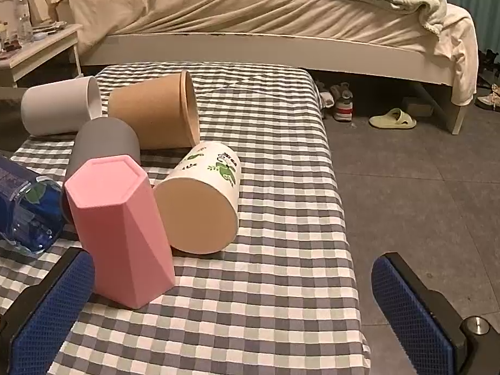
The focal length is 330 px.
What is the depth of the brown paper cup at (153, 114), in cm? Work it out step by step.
Actual span ≈ 7.5 cm
Edge pixels: (146, 80), (162, 149)
Apparent span = √((162 - 146)² + (149 - 80)²) = 71 px
Depth = focal length × actual span / apparent span = 330 × 7.5 / 71 = 34.9 cm
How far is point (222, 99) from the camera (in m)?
0.48
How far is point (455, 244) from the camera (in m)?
0.86
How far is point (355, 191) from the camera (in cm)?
108.1
